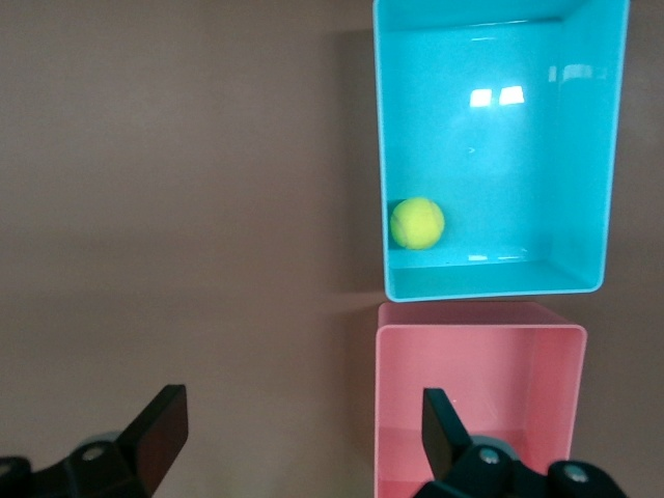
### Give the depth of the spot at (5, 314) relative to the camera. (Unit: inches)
About 22.9 in.

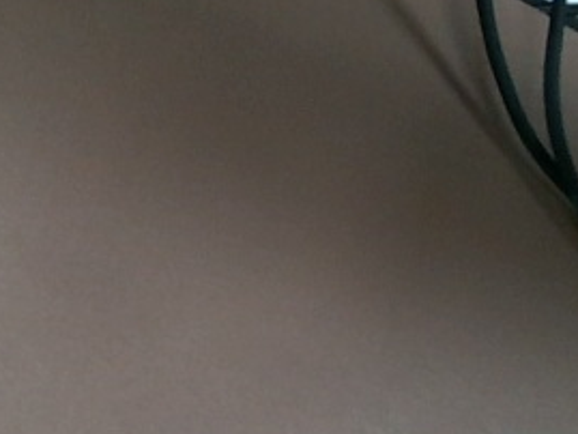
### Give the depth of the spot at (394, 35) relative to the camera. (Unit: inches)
About 10.2 in.

